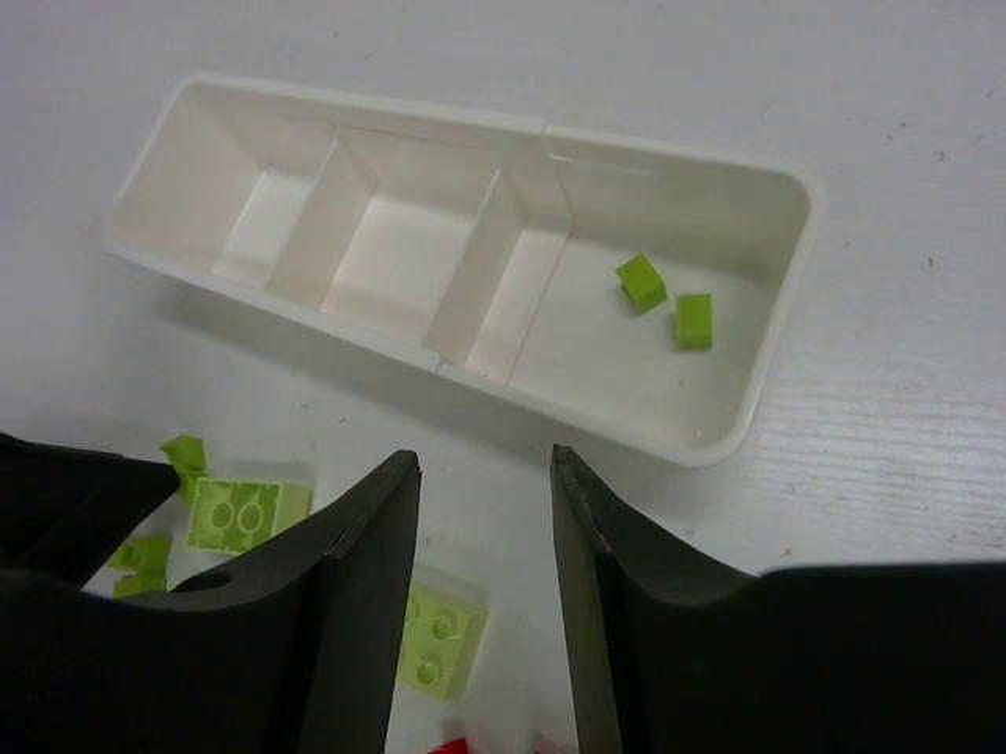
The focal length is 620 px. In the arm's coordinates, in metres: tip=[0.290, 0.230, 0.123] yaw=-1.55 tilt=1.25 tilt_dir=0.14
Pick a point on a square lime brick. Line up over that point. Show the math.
Square lime brick: pixel (693, 321)
Going straight down, the gripper lands at: (584, 517)
Gap right in the picture ≈ 0.050 m
Gap up in the picture ≈ 0.066 m
Picture right, in the arm's axes = (cos(yaw), sin(yaw)) = (cos(-1.55), sin(-1.55)) = (0.021, -1.000)
Picture up, in the arm's axes = (-sin(yaw), cos(yaw)) = (1.000, 0.021)
Move = gap right · picture right + gap up · picture up = 0.050 · (0.021, -1.000) + 0.066 · (1.000, 0.021) = (0.067, -0.049) m
Target = tip + move = (0.290, 0.230) + (0.067, -0.049) = (0.357, 0.181) m
Length of the move = √(0.067² + (-0.049)²) = 0.083 m
Lined up to begin with (within 0.02 m)? 0.083 ≥ 0.02, so no
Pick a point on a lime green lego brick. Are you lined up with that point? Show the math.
Lime green lego brick: pixel (645, 286)
Going straight down, the gripper lands at: (584, 517)
Gap right in the picture ≈ 0.034 m
Gap up in the picture ≈ 0.083 m
Picture right, in the arm's axes = (cos(yaw), sin(yaw)) = (cos(-1.55), sin(-1.55)) = (0.021, -1.000)
Picture up, in the arm's axes = (-sin(yaw), cos(yaw)) = (1.000, 0.021)
Move = gap right · picture right + gap up · picture up = 0.034 · (0.021, -1.000) + 0.083 · (1.000, 0.021) = (0.084, -0.032) m
Target = tip + move = (0.290, 0.230) + (0.084, -0.032) = (0.374, 0.198) m
Length of the move = √(0.084² + (-0.032)²) = 0.090 m
Lined up (within 0.02 m)? 0.090 ≥ 0.02, so no
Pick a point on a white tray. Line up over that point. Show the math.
White tray: pixel (448, 239)
Going straight down, the gripper lands at: (584, 517)
Gap right in the picture ≈ -0.054 m
Gap up in the picture ≈ 0.131 m
Picture right, in the arm's axes = (cos(yaw), sin(yaw)) = (cos(-1.55), sin(-1.55)) = (0.021, -1.000)
Picture up, in the arm's axes = (-sin(yaw), cos(yaw)) = (1.000, 0.021)
Move = gap right · picture right + gap up · picture up = -0.054 · (0.021, -1.000) + 0.131 · (1.000, 0.021) = (0.130, 0.057) m
Target = tip + move = (0.290, 0.230) + (0.130, 0.057) = (0.420, 0.287) m
Length of the move = √(0.130² + 0.057²) = 0.142 m
Lined up to begin with (within 0.02 m)? 0.142 ≥ 0.02, so no
